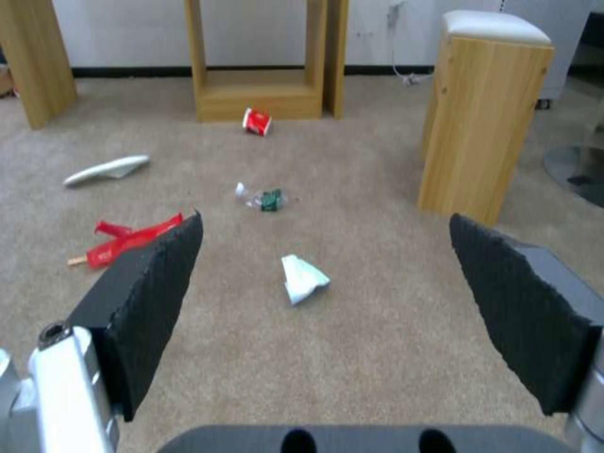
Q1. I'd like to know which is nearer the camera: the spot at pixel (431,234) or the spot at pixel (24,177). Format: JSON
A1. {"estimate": "spot at pixel (431,234)"}

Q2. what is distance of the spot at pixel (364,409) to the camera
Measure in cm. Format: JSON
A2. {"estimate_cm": 54.4}

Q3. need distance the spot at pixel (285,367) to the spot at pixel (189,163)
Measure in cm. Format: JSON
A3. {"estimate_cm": 77.0}

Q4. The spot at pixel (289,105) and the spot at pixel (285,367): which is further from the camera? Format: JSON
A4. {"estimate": "spot at pixel (289,105)"}

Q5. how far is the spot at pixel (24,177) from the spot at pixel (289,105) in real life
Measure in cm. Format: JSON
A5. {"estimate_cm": 102.7}

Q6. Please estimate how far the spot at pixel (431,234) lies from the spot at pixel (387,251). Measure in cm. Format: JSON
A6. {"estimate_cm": 16.3}

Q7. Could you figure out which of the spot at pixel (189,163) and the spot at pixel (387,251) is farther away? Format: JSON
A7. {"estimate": "spot at pixel (189,163)"}

